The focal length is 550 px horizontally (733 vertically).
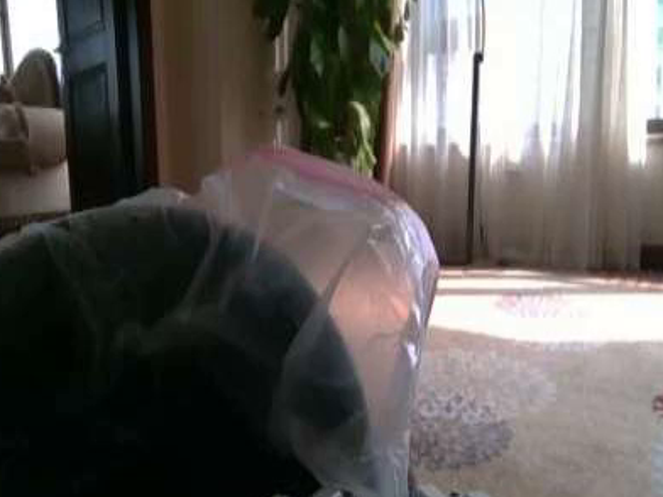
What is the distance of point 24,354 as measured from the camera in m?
0.196

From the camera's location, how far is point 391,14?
2745 millimetres

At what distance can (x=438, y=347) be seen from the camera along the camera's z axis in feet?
5.305

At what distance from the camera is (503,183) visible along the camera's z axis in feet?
9.598

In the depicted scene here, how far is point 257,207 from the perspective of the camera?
0.745ft

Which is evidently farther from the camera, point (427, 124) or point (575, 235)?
point (427, 124)

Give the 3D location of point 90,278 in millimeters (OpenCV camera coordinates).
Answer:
(-91, 9, 208)

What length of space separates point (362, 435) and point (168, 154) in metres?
2.908

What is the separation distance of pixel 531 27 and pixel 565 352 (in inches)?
65.74

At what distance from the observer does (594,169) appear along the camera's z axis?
264.5 centimetres

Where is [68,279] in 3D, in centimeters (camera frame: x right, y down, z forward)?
(-9.8, 0.9, 20.5)

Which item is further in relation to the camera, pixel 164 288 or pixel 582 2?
pixel 582 2

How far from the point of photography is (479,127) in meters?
2.969

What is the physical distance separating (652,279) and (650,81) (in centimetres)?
74.5

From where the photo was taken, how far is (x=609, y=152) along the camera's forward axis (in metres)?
2.631

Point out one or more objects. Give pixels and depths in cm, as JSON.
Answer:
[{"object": "bagged bin", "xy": [124, 376], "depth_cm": 20.1}]

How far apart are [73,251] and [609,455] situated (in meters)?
1.058

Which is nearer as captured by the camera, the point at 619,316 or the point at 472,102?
the point at 619,316
